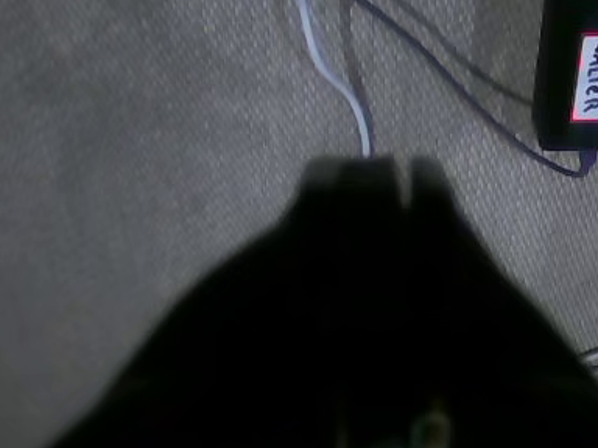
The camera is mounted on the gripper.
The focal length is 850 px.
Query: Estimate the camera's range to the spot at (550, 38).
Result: About 614 mm
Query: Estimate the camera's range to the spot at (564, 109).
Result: About 628 mm
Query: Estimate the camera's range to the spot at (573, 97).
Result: About 623 mm
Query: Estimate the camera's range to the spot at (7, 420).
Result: About 1031 mm
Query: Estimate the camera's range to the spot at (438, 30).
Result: About 682 mm
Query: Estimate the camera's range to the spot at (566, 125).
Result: About 631 mm
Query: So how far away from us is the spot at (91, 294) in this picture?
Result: About 894 mm
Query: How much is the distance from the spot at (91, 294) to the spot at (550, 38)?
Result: About 530 mm
